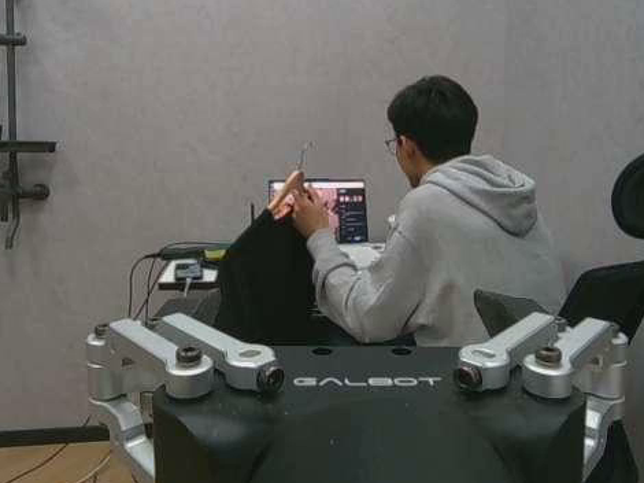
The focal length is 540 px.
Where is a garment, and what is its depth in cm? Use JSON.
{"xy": [470, 231], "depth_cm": 102.4}
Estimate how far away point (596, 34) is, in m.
1.54
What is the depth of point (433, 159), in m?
1.18
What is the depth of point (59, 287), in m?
1.94
